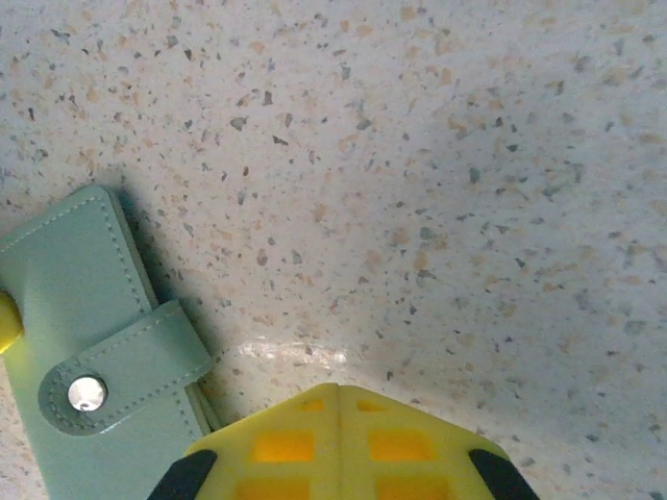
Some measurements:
[request] Looking at this photo, what's the depth of the spot at pixel 76,464?
[a] 0.214 m
[b] 0.128 m
[reply] [b] 0.128 m
[request] Along the viewing direction, how far away is the spot at pixel 433,467?
[a] 0.059 m
[b] 0.103 m
[reply] [a] 0.059 m
[request] Need depth of the spot at pixel 511,257 from the camera.
[a] 0.086 m
[b] 0.052 m
[c] 0.143 m
[d] 0.238 m
[reply] [a] 0.086 m
[request] What's the distance from my viewpoint to the spot at pixel 342,451?
[a] 0.033 m
[b] 0.062 m
[c] 0.118 m
[d] 0.222 m
[reply] [b] 0.062 m
[request] Range to the spot at pixel 354,368?
[a] 0.171 m
[b] 0.105 m
[reply] [b] 0.105 m
